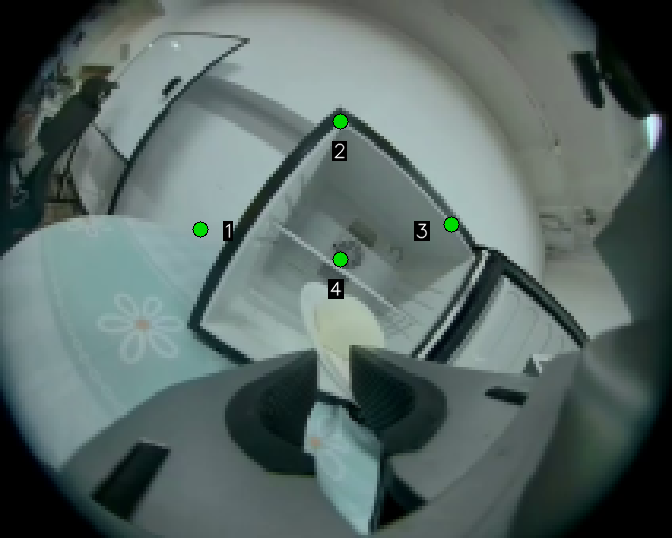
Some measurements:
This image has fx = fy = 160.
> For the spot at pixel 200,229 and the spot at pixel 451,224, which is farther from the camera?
spot at pixel 200,229
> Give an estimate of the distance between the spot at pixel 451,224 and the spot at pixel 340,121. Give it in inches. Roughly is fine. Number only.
10
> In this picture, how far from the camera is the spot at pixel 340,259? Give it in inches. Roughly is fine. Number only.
17
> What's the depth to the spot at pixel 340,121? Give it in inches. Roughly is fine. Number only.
8
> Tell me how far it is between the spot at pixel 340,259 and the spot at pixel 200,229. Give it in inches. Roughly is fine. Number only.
31
